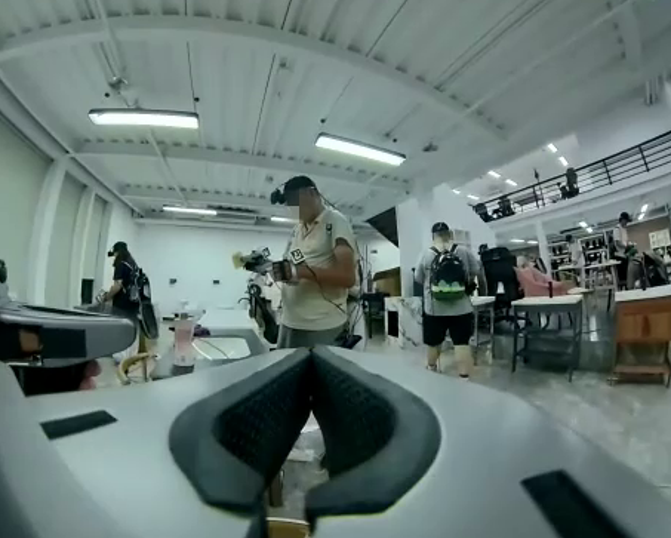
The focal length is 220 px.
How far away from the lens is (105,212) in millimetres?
3062

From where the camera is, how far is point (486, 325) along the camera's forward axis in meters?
2.958

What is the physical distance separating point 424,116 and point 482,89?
70.1 cm

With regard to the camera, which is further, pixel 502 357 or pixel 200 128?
pixel 502 357

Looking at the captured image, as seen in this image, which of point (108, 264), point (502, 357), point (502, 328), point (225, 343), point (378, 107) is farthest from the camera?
point (108, 264)

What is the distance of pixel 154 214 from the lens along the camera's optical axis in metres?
4.277

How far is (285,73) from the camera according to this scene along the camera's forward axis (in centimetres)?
148.5

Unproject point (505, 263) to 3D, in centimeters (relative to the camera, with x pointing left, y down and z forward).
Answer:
(-238.2, -1.5, 278.6)

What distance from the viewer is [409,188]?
3.933 metres

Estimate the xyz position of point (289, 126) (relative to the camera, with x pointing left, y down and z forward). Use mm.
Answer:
(522, -1666, 2262)

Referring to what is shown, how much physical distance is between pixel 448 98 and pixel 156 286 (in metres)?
6.355

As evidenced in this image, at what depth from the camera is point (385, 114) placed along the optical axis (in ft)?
6.982

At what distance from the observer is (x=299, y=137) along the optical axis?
2.486 m

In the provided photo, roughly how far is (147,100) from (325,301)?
8.729 ft

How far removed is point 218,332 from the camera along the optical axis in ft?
4.415

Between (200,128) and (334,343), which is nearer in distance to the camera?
(334,343)

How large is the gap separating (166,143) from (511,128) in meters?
4.669

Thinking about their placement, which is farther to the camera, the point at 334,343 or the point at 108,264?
the point at 108,264

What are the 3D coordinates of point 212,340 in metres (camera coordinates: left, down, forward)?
(0.693, 0.428, 1.170)

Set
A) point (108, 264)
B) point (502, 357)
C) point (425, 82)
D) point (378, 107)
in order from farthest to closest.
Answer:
point (108, 264)
point (502, 357)
point (378, 107)
point (425, 82)

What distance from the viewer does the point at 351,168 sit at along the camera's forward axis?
3398 mm

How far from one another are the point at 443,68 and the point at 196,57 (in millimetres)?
2189

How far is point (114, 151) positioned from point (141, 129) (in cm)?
62.1
